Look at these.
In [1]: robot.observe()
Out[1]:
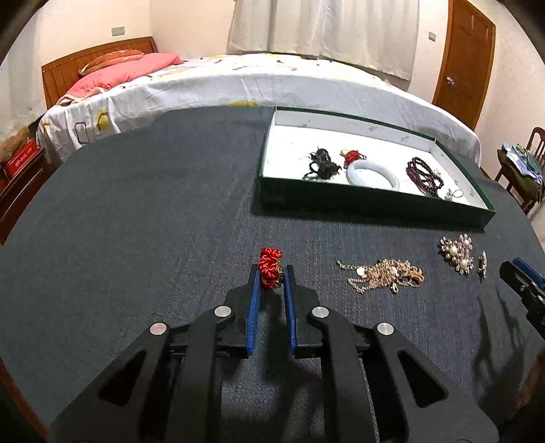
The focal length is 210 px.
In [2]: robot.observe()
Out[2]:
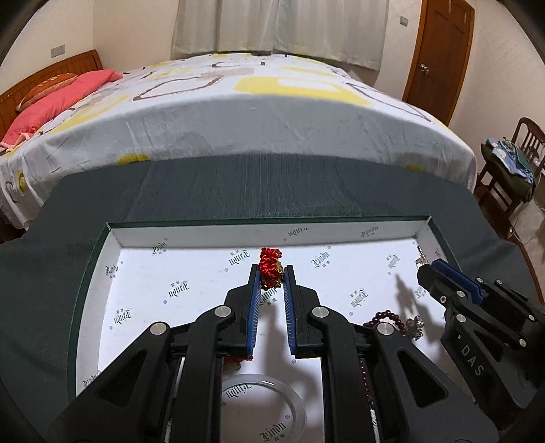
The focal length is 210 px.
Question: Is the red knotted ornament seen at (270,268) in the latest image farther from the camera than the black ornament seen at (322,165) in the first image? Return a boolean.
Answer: False

